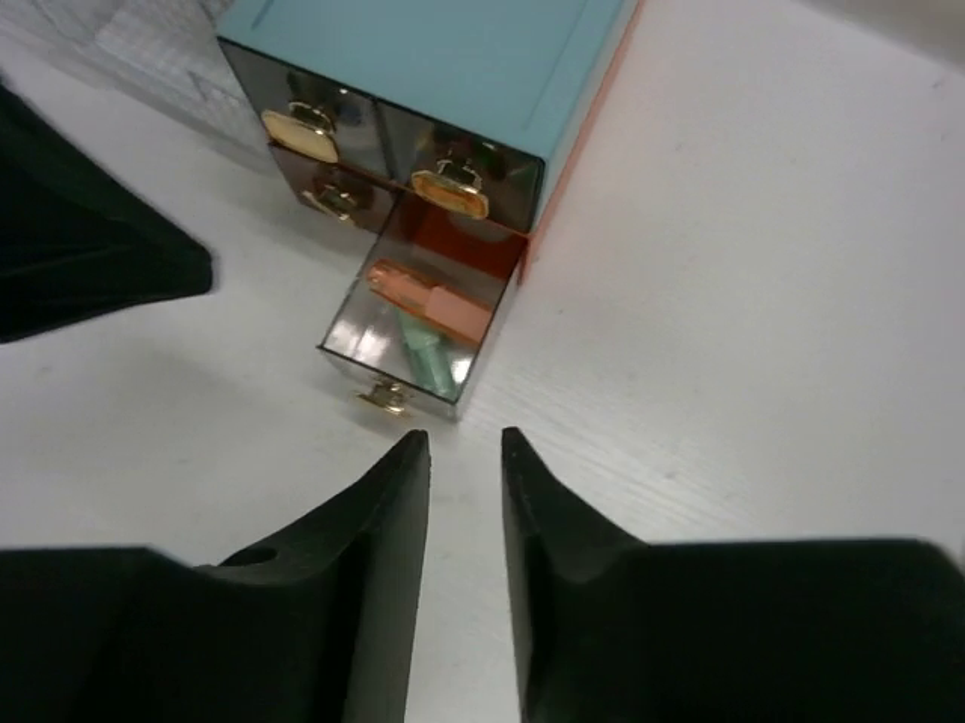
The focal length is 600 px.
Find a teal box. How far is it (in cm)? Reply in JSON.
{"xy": [457, 101], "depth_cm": 25.8}
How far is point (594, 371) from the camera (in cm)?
38.0
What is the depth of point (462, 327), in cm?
35.5
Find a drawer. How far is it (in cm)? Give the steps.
Location: (350, 196)
Edge pixels: (282, 173), (390, 212)
Size in pixels = sqrt((390 - 282)^2 + (212 - 173)^2) = 115 px
Actual size: about 7.2 cm
Distance from the camera = focal length * actual size / size in pixels = 600 * 7.2 / 115 = 37.6 cm
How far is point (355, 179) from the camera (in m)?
0.34
